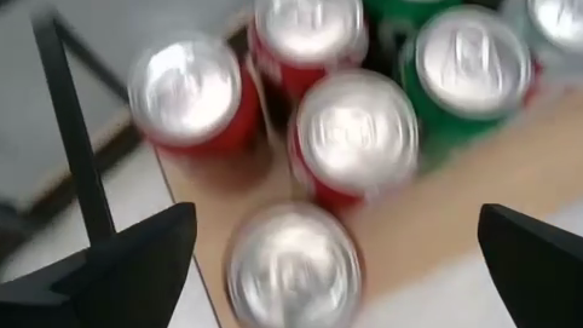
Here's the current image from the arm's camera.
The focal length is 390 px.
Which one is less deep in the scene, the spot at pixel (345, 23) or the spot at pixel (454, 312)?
The spot at pixel (345, 23)

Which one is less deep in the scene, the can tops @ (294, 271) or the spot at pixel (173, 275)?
The spot at pixel (173, 275)

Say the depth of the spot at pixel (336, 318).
About 6.3 inches

